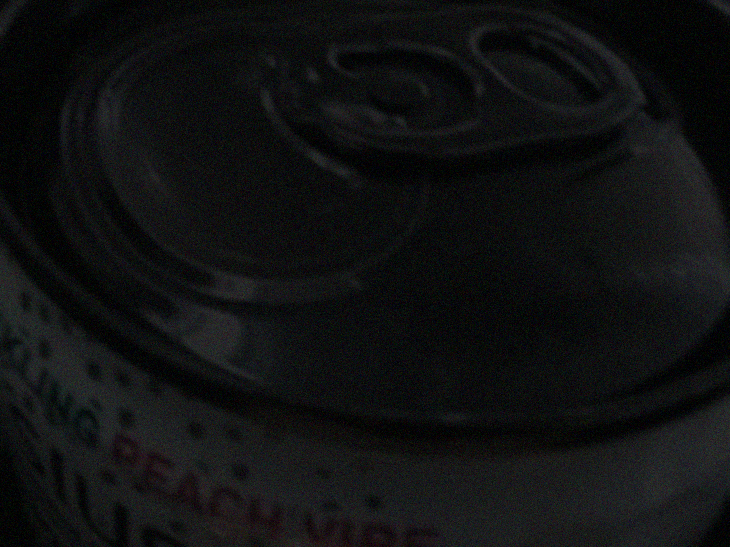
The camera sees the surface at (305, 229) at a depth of 66 millimeters.
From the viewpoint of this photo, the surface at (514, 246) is 68 millimeters away.
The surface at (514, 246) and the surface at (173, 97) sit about 29 millimeters from each other.
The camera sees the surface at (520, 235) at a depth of 69 millimeters.
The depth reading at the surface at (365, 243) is 66 millimeters.
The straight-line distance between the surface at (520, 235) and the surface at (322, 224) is 15 millimeters.
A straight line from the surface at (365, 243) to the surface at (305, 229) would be 4 millimeters long.
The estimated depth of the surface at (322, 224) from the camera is 67 millimeters.
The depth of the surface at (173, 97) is 73 millimeters.
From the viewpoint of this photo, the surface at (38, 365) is 59 millimeters away.
